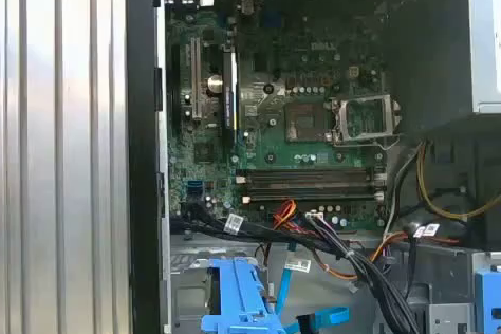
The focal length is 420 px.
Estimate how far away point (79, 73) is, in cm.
47.3
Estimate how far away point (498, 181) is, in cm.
43.4
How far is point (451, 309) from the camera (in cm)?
31.0
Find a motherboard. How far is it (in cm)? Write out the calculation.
Pixel: (282, 112)
Edges: (273, 211), (283, 25)
Size in the image = sqrt((283 - 273)^2 + (211 - 25)^2) = 186 px
True size: about 20.5 cm
Distance from the camera = focal length * true size / size in the image = 420 * 20.5 / 186 = 46.3 cm
